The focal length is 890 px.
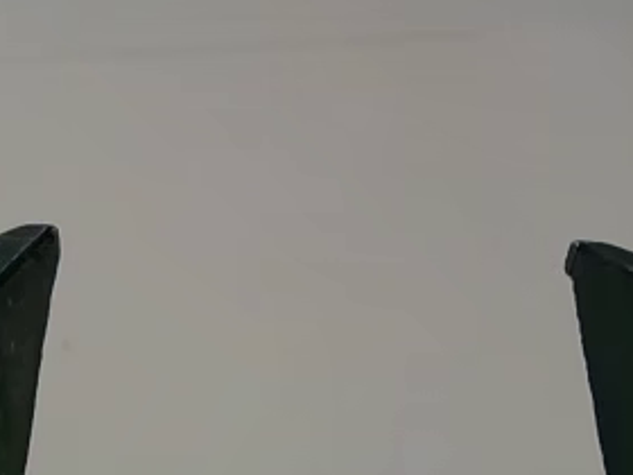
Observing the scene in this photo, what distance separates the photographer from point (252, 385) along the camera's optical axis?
0.260 meters

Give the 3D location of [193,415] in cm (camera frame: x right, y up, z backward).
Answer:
(-3.5, -5.0, -25.2)

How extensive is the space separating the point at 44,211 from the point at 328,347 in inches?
4.73

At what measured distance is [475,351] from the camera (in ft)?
0.881

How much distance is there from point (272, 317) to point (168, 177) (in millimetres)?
82

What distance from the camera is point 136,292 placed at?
0.954ft

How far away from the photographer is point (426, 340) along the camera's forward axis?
0.272 m

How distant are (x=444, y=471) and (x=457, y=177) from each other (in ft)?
0.433

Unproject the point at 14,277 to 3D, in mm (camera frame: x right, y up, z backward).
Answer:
(-34, -4, -97)

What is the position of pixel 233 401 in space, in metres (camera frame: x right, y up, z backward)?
(-0.024, -0.047, -0.256)

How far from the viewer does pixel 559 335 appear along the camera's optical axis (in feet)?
0.893

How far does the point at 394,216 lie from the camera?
0.320 metres

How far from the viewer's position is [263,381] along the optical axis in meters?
0.262

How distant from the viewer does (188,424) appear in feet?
0.818

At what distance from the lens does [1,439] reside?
9.2cm

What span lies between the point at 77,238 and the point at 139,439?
0.299 ft
